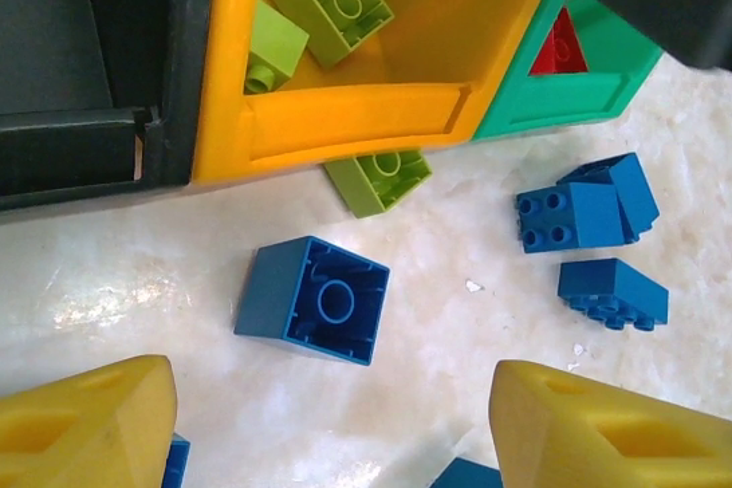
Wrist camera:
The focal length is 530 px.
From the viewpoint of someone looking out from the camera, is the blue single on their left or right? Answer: right
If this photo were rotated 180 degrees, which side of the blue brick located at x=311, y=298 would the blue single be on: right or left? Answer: left
